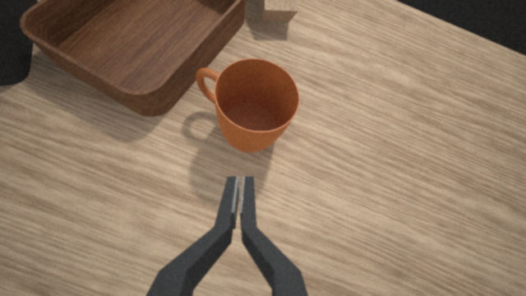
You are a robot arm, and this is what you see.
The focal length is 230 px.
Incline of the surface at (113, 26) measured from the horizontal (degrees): 0
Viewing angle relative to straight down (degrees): 22
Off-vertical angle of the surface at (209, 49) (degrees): 0
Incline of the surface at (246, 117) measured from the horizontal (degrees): 0
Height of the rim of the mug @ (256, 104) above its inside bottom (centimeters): 8.1
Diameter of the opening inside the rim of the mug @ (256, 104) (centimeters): 8.9
